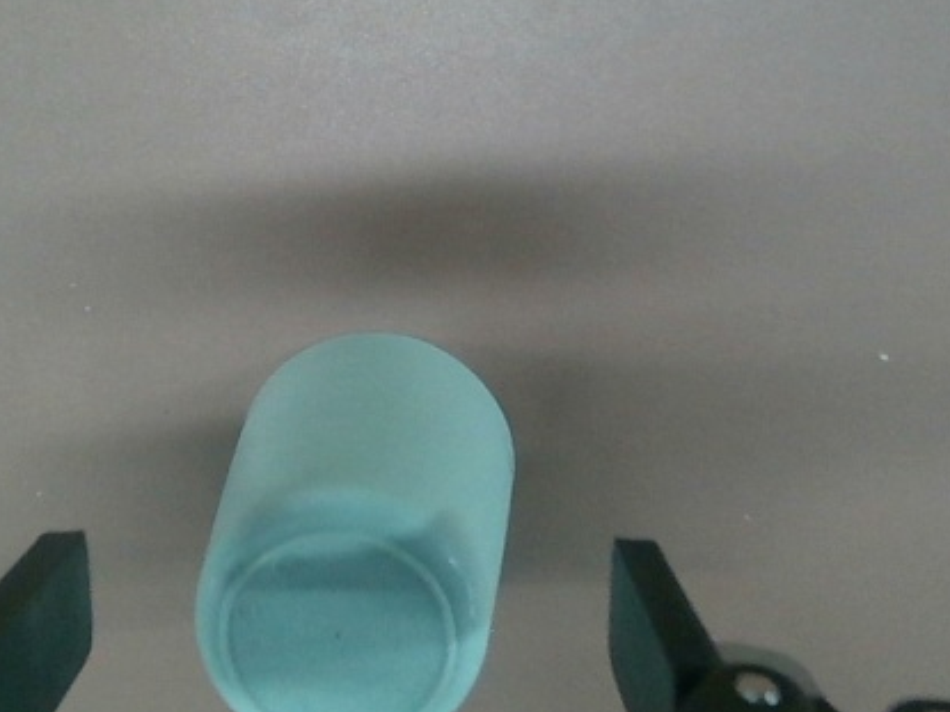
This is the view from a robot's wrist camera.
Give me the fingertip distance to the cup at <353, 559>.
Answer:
~0.3 centimeters
